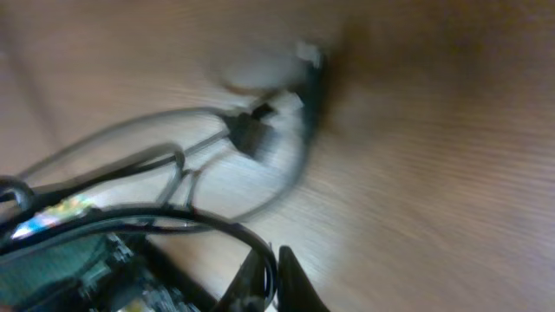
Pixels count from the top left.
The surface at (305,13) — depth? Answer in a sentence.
The camera is 0.109 m from the surface at (305,13).
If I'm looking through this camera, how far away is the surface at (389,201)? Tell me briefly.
Somewhere near 0.116 m.
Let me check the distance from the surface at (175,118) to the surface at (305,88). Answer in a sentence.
It comes to 0.135 m.
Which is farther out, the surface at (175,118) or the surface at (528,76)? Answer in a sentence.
The surface at (175,118) sits farther back.
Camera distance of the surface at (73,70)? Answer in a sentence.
The camera is 0.384 m from the surface at (73,70).
